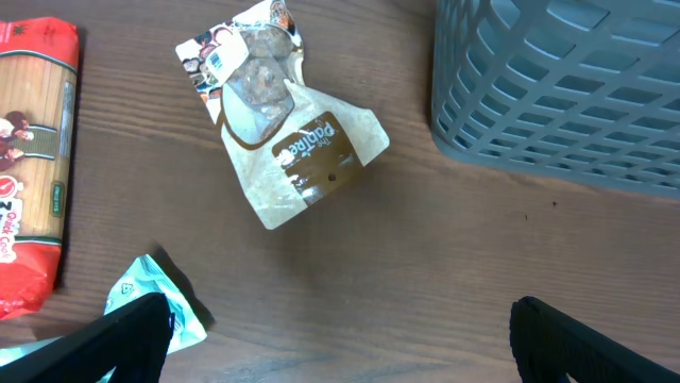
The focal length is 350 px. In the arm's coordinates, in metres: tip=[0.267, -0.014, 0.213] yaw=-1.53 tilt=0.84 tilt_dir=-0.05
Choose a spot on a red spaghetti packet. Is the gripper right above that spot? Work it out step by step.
Red spaghetti packet: at (38, 40)
Going straight down, the gripper lands at: (313, 323)
Offset right in the picture ≈ -0.277 m
Offset up in the picture ≈ 0.252 m
Picture right, in the arm's axes = (cos(yaw), sin(yaw)) = (cos(-1.53), sin(-1.53)) = (0.041, -0.999)
Picture up, in the arm's axes = (-sin(yaw), cos(yaw)) = (0.999, 0.041)
Move = offset right × picture right + offset up × picture up = -0.277 × (0.041, -0.999) + 0.252 × (0.999, 0.041) = (0.240, 0.287) m
Goal = tip + move = (0.267, -0.014) + (0.240, 0.287) = (0.507, 0.273) m
Distance to move = √(0.240² + 0.287²) = 0.374 m
Lined up (within 0.02 m)? 0.374 ≥ 0.02, so no
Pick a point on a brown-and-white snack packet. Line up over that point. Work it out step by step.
Brown-and-white snack packet: at (303, 138)
Going straight down, the gripper lands at: (313, 323)
Offset right in the picture ≈ -0.016 m
Offset up in the picture ≈ 0.162 m
Picture right, in the arm's axes = (cos(yaw), sin(yaw)) = (cos(-1.53), sin(-1.53)) = (0.041, -0.999)
Picture up, in the arm's axes = (-sin(yaw), cos(yaw)) = (0.999, 0.041)
Move = offset right × picture right + offset up × picture up = -0.016 × (0.041, -0.999) + 0.162 × (0.999, 0.041) = (0.161, 0.023) m
Goal = tip + move = (0.267, -0.014) + (0.161, 0.023) = (0.428, 0.009) m
Distance to move = √(0.161² + 0.023²) = 0.163 m
Lined up before moving (within 0.02 m)? 0.163 ≥ 0.02, so no
